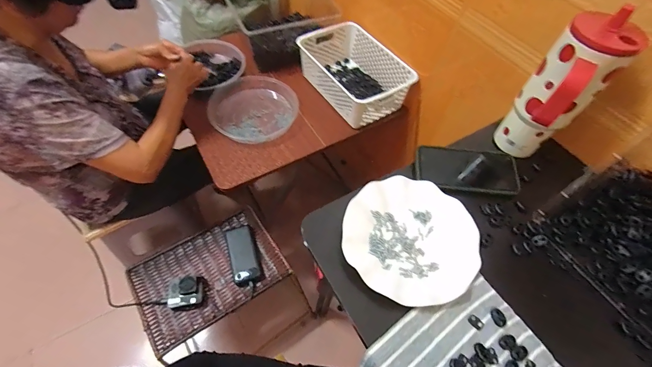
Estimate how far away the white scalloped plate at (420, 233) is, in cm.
43.0
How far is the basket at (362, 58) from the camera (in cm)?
87.7
